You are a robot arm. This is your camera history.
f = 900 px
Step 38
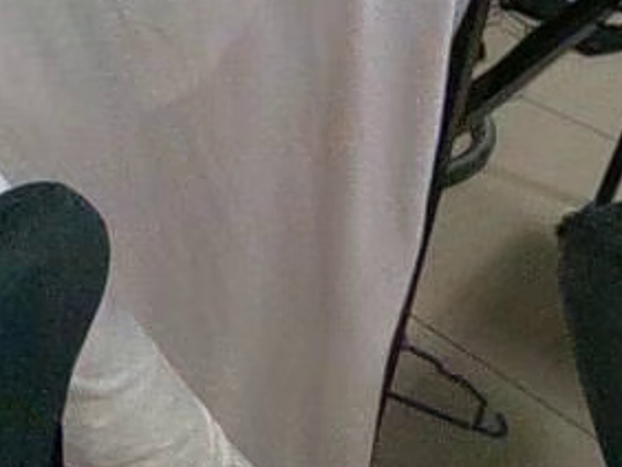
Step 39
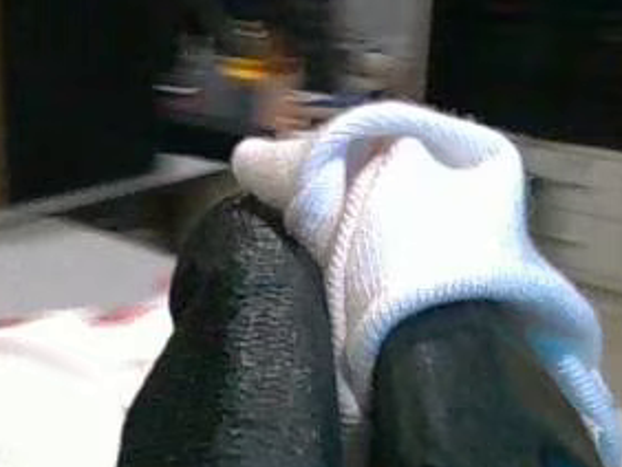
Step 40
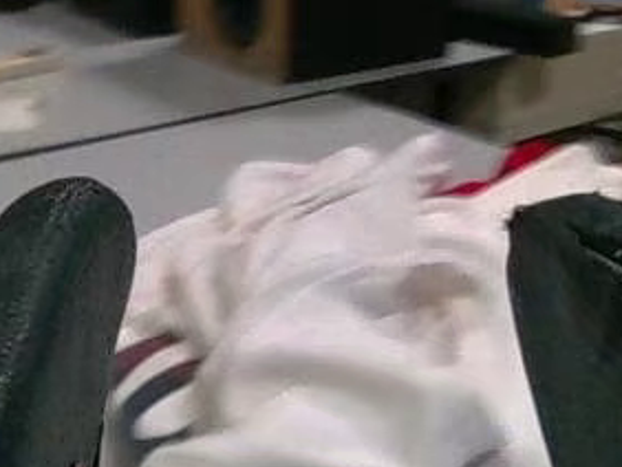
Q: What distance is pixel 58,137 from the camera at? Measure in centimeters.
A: 79.9 centimeters
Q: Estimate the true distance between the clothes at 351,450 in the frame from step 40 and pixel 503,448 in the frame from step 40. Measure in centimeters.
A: 4.8 centimeters
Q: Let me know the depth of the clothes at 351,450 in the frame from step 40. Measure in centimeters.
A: 29.1 centimeters
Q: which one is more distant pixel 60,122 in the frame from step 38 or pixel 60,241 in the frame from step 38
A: pixel 60,122 in the frame from step 38
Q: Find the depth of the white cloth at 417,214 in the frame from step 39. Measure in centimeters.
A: 8.1 centimeters
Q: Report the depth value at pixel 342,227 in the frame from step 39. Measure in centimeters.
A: 8.2 centimeters
